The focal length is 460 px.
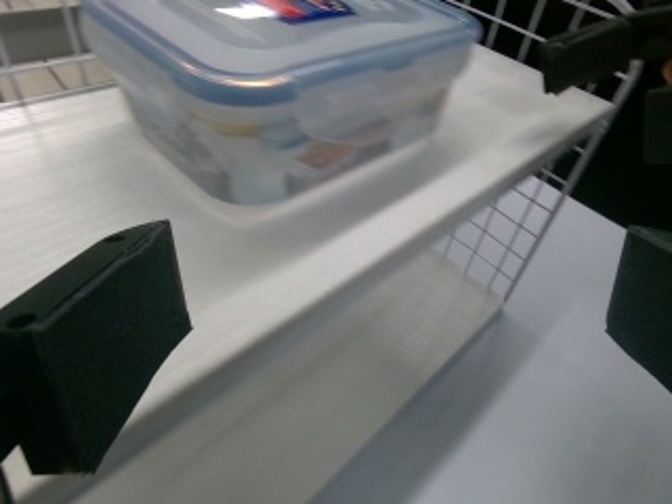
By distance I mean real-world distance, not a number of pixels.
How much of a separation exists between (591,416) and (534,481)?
7.8cm

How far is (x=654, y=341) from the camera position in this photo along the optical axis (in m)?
0.082

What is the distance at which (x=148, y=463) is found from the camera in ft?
0.893

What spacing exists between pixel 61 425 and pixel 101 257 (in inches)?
1.03

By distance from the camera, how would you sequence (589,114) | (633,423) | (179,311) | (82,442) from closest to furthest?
(82,442) → (179,311) → (589,114) → (633,423)

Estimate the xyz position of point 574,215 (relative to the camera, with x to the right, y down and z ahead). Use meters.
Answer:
(0.282, -0.043, 0.519)

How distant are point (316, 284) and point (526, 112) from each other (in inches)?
7.48

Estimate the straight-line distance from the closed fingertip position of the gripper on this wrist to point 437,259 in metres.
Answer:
0.320

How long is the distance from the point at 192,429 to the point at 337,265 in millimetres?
191

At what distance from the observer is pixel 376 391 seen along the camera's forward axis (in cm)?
31.9

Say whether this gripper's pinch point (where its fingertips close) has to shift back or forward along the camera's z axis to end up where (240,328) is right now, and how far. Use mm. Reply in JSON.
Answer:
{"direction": "forward", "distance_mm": 25}

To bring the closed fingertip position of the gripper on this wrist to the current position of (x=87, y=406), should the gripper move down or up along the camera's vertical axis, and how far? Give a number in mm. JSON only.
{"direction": "down", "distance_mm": 20}

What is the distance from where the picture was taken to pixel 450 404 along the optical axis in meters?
0.334

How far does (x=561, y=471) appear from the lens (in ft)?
1.001

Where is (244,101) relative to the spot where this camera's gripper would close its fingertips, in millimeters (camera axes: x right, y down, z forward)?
(-49, -55, 51)

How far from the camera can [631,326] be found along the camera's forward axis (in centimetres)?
8.8

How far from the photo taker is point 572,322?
40.3 cm

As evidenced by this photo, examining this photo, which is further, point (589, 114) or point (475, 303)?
point (475, 303)

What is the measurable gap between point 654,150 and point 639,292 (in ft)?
0.260

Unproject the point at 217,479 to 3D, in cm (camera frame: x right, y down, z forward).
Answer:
(-6.9, 13.3, 26.9)

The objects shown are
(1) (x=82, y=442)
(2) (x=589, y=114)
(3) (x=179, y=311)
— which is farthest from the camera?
(2) (x=589, y=114)

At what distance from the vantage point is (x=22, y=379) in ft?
0.196

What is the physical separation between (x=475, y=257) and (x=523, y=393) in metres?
0.147

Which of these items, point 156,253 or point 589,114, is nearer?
point 156,253

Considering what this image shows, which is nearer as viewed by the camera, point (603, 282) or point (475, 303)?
point (475, 303)

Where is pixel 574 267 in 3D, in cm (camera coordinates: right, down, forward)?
(24.7, 1.6, 45.4)

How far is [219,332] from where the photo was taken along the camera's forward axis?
0.439 ft
